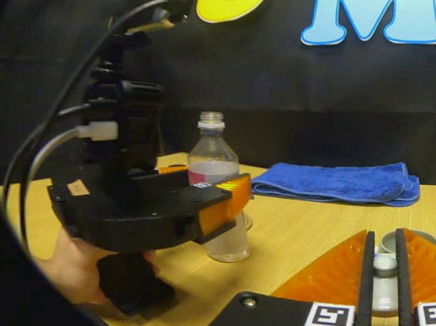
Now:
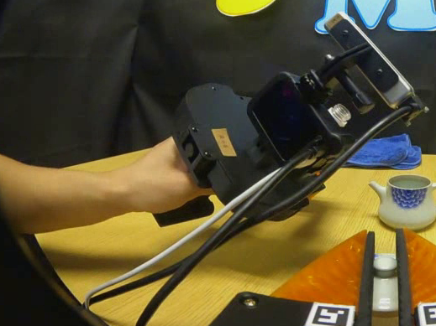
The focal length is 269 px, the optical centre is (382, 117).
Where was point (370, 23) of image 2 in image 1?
[364, 34]
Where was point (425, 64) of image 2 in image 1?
[426, 81]
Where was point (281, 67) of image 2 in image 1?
[262, 81]
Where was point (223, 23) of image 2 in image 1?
[202, 30]
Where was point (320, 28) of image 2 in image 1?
[307, 38]
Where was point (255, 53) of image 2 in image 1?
[235, 64]
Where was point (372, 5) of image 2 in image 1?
[367, 13]
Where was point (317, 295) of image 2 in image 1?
on the gripper
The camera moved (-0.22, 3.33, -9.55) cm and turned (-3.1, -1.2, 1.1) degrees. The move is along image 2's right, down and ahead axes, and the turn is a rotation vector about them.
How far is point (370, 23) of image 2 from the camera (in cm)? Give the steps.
In image 1: (364, 34)
Lens distortion: too large to triangulate
Depth ~ 69.5 cm
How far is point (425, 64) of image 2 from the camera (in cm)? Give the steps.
In image 1: (426, 81)
Lens distortion: too large to triangulate
Depth ~ 70.0 cm
